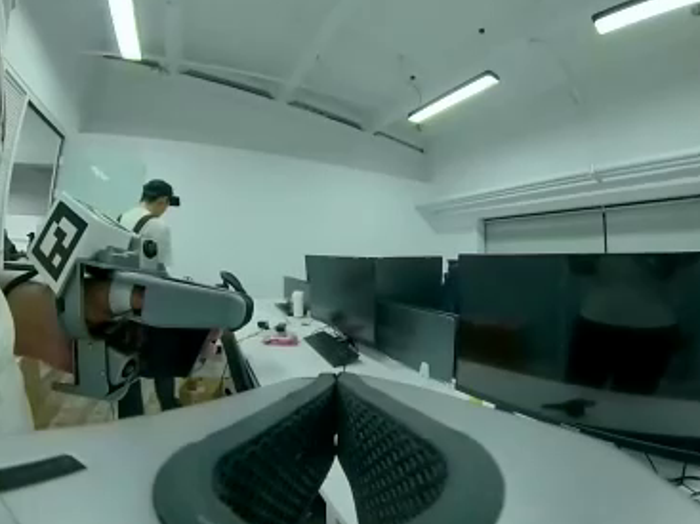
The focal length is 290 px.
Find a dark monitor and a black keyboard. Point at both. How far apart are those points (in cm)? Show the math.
Dark monitor: at (342, 281), depth ≈ 135.4 cm
Black keyboard: at (338, 353), depth ≈ 125.7 cm
Difference in the image plane ≈ 32.4 cm
Depth difference = 135.4 − 125.7 = 9.7 cm
Straight-line distance = √(difference in the image plane² + depth difference²) = √(32.4² + 9.7²) = 33.8 cm
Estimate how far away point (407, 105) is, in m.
3.791
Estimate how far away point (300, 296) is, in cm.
207.5
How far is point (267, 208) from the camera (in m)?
3.536
